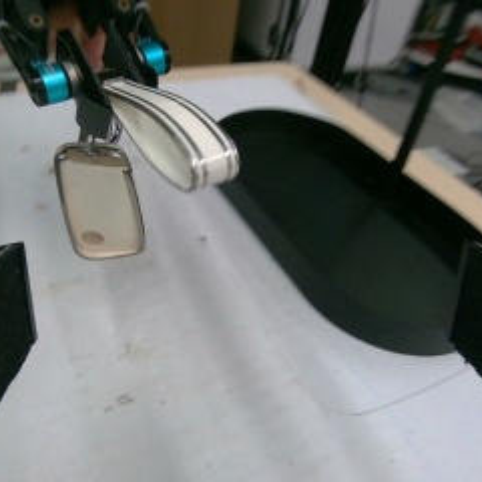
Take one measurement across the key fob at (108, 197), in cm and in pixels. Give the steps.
Actual span ≈ 3.8 cm
Edge pixels: (61, 206), (136, 192)
Span in pixels = √((136 − 61)² + (206 − 192)²) = 76 px
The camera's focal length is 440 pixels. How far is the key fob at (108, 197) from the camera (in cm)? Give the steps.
Depth = focal length × actual span ÷ span in pixels = 440 × 3.8 ÷ 76 = 22.0 cm
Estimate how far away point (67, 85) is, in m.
0.173
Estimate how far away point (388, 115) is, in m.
2.235
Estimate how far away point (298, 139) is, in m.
0.478
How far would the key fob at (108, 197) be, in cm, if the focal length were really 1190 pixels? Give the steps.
Depth = focal length × actual span ÷ span in pixels = 1190 × 3.8 ÷ 76 = 59.5 cm
